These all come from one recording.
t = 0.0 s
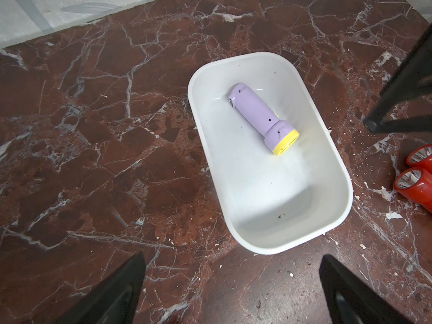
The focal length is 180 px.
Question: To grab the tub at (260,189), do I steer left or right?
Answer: Right.

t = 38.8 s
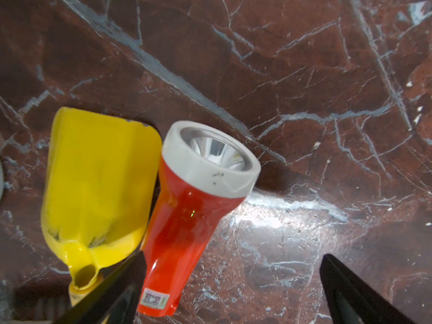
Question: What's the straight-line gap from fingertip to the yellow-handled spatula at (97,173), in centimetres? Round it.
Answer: 9 centimeters.

